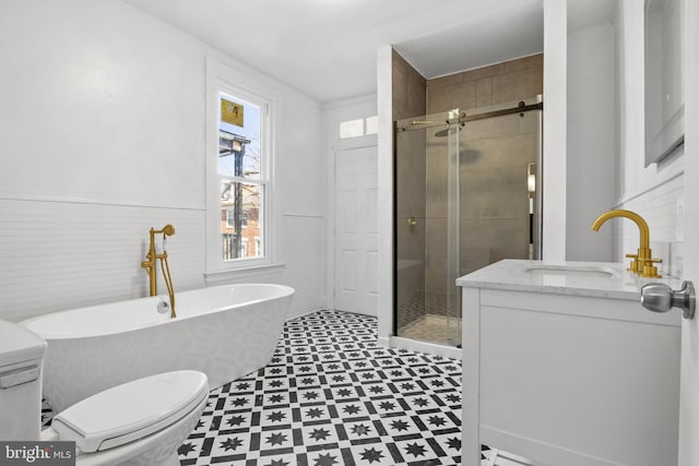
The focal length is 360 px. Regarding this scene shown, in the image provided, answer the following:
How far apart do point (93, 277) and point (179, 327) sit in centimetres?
87

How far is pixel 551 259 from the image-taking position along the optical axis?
2.60 metres

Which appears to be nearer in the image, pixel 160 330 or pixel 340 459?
pixel 340 459

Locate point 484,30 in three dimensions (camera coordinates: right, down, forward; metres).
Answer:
(1.15, -1.73, 3.03)

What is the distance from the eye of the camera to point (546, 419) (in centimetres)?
119

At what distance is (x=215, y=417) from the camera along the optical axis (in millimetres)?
2088

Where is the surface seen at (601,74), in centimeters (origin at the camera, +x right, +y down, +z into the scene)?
(211, -133, 297)

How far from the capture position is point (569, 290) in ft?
3.71

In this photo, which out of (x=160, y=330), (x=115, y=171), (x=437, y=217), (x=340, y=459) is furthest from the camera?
(x=437, y=217)

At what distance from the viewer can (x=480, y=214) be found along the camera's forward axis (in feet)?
9.78

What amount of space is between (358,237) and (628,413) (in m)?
3.58

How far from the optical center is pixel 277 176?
4043mm

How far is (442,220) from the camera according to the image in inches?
125

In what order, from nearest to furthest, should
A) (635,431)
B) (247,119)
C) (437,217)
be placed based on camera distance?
1. (635,431)
2. (437,217)
3. (247,119)

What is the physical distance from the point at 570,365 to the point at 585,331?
12 cm

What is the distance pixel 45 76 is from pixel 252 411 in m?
2.45

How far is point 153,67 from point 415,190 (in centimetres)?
241

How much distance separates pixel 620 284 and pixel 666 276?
0.20 m

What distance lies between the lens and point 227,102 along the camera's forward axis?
141 inches

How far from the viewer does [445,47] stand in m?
3.34

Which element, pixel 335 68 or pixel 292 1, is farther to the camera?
pixel 335 68

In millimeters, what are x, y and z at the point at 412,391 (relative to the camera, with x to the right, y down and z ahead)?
(428, 1079, 2420)

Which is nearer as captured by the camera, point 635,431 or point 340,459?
point 635,431
